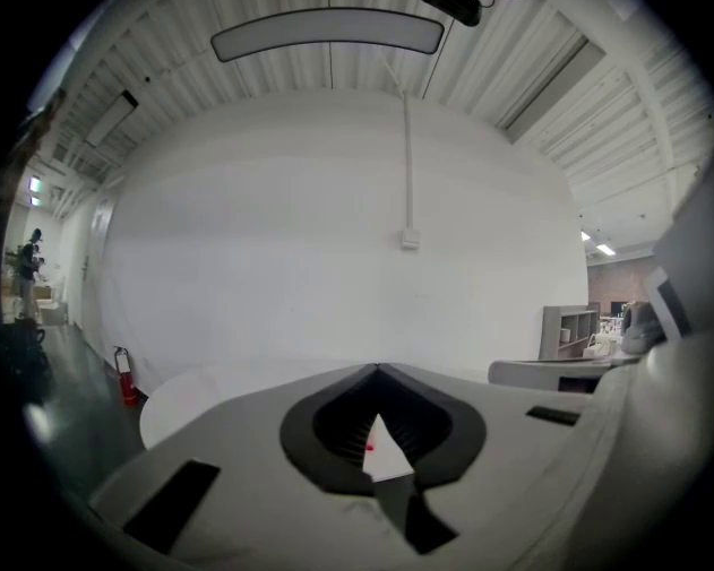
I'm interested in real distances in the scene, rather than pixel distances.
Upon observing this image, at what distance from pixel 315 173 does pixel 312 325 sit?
76.5 centimetres

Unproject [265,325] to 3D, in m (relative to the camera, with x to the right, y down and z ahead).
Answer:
(-0.423, 0.183, 0.731)

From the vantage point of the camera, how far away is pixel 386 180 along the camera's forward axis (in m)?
0.80

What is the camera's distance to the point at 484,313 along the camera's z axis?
2.547 ft

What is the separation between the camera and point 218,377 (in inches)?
17.32

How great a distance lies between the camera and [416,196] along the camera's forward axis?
797 mm

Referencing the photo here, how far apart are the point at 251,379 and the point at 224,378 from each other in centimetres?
9.1

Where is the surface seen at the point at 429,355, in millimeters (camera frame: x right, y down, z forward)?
(345, 342, 748)

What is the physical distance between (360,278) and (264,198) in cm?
65.3

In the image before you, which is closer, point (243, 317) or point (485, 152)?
point (243, 317)

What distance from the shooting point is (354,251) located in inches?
30.41

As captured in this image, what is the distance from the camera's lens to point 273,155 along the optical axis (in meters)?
0.79

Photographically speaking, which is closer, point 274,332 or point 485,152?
point 274,332

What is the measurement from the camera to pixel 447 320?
0.77 metres

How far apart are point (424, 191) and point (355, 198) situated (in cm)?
37.7

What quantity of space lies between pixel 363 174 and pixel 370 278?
1.810ft

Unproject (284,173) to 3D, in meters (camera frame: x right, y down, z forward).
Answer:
(-0.396, -0.598, 0.782)

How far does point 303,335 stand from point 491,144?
1.84m

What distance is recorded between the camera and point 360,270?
2.519 ft

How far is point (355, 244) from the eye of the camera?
0.77 metres
